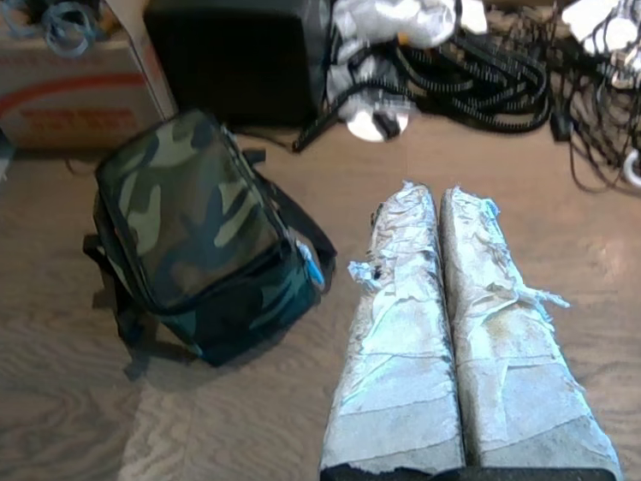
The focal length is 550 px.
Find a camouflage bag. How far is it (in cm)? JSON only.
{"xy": [201, 236], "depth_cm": 70.1}
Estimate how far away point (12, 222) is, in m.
0.92
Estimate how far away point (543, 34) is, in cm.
116.0
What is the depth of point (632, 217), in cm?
92.0
